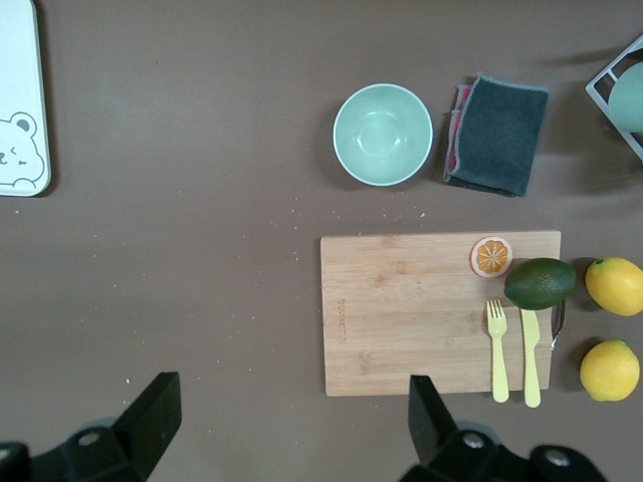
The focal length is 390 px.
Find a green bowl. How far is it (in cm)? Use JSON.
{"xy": [383, 131], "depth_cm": 50.0}
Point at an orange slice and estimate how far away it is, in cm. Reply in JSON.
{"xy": [492, 255], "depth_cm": 52.6}
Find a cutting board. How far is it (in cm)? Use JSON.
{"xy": [405, 296], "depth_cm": 54.2}
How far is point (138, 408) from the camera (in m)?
0.121
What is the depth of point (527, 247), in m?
0.527
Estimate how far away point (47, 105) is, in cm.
51.7
